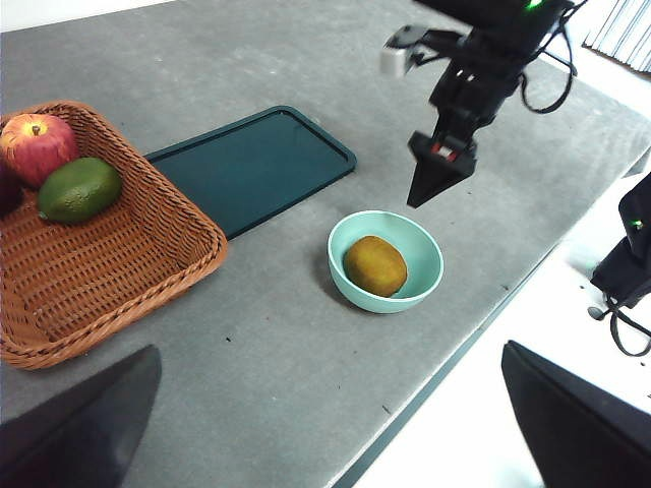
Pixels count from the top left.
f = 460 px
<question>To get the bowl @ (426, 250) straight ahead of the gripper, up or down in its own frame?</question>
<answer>Down</answer>
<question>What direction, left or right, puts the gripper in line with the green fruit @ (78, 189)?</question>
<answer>Left</answer>
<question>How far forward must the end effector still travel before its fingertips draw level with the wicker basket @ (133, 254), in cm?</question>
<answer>About 32.3cm</answer>
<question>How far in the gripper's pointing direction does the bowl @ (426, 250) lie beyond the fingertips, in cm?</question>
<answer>About 35.9cm</answer>
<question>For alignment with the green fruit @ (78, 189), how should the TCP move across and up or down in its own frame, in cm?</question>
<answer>24.4cm left; 3.5cm down</answer>
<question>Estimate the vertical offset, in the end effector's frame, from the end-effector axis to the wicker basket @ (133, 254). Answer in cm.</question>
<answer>10.0cm down</answer>
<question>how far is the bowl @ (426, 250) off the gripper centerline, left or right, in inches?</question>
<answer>3.9in right</answer>
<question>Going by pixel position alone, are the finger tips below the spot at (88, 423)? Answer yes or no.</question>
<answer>No</answer>
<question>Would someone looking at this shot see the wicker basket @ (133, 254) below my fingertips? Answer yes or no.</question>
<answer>No</answer>
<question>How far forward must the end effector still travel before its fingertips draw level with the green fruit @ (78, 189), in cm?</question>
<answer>About 32.9cm</answer>
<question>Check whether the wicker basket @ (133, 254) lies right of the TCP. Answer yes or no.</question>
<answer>No</answer>
